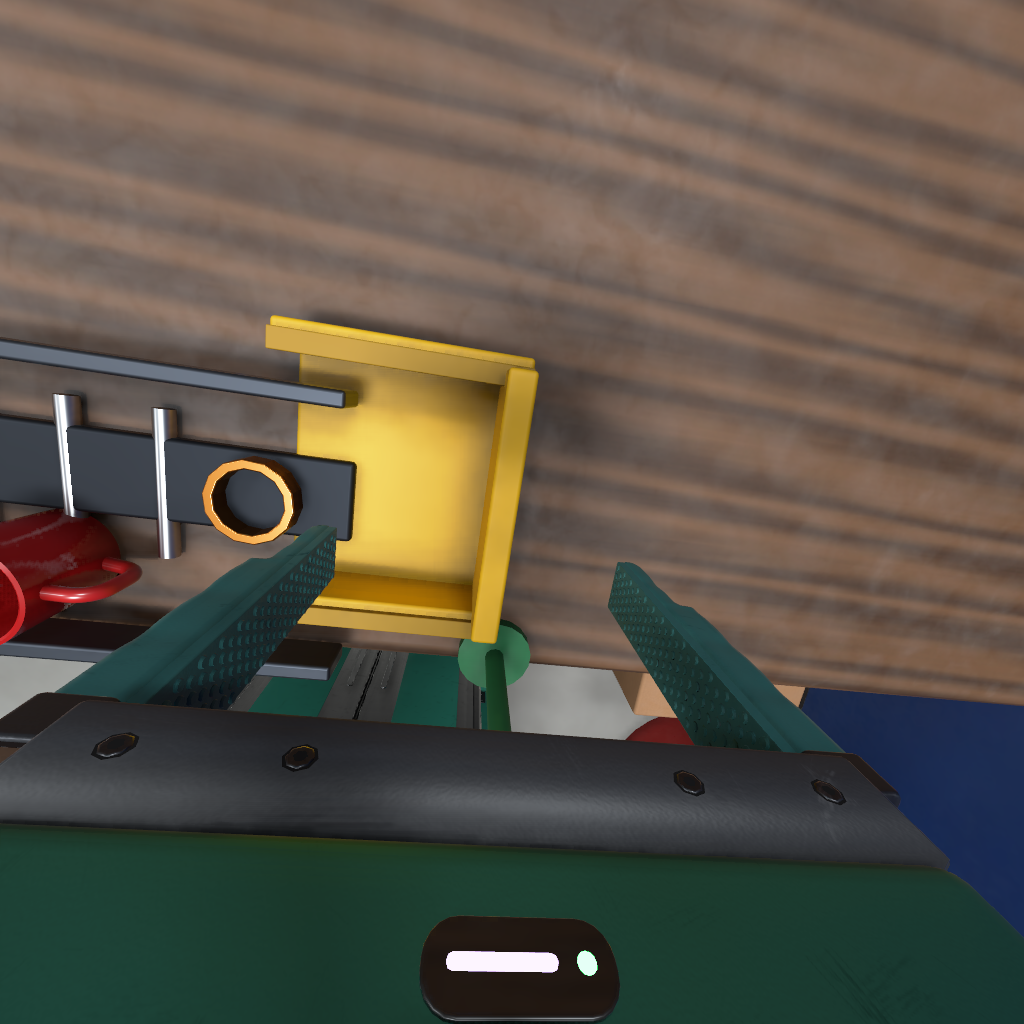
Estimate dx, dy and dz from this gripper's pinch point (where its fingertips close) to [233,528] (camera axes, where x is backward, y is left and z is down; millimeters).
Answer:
(-146, 207, -13)

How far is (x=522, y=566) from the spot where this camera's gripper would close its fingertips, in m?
0.21

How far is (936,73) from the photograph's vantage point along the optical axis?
0.34 metres

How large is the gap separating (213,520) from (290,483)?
6.5 cm

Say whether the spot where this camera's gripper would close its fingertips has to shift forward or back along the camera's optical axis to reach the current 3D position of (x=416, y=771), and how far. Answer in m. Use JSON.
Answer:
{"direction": "back", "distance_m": 0.143}

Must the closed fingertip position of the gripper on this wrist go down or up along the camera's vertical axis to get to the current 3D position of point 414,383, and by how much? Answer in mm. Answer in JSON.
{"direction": "up", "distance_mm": 131}

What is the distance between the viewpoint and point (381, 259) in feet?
1.12

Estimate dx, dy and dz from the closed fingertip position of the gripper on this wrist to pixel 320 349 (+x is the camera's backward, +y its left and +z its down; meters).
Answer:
(-0.088, 0.112, -0.135)

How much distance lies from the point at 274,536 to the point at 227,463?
65 millimetres

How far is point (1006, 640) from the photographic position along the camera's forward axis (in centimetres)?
48.3

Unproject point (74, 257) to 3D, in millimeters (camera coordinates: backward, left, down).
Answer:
(-325, 321, -187)

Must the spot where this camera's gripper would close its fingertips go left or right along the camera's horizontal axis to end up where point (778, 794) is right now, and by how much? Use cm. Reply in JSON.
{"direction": "right", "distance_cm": 5.7}

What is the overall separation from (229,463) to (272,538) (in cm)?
6.5

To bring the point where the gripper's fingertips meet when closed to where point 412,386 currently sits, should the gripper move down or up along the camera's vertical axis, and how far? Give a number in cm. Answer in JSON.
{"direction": "up", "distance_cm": 12.8}

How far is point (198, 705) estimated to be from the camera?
101 millimetres

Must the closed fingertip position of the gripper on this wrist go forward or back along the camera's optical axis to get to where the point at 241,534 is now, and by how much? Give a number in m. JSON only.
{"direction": "forward", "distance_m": 0.146}

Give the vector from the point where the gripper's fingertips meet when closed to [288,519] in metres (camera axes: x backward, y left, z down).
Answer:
(-0.145, 0.162, -0.021)

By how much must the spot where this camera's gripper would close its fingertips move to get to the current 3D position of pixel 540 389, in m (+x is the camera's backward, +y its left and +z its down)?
(-0.169, -0.040, -0.131)

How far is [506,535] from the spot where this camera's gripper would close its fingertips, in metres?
0.11

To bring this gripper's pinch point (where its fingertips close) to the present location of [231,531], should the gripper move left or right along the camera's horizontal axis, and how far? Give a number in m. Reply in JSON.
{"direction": "left", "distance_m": 0.207}
